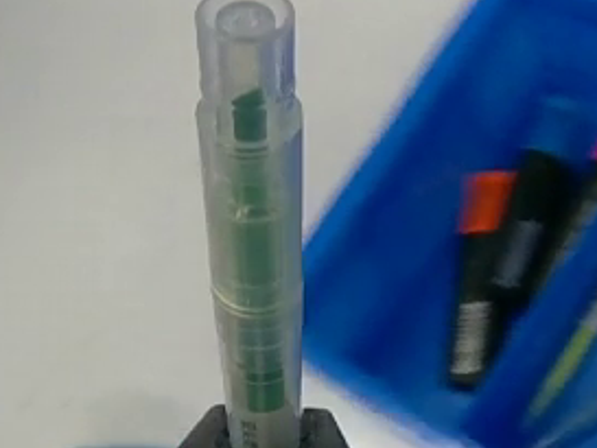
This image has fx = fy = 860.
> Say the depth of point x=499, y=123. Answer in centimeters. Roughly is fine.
around 41 cm
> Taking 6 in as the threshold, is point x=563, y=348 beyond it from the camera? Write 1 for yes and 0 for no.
1
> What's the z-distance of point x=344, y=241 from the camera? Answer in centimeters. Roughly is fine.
around 36 cm
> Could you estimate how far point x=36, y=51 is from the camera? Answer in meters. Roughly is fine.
around 0.62 m
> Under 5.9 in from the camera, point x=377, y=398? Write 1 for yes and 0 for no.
0
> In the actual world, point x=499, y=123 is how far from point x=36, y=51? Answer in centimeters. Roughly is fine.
around 36 cm
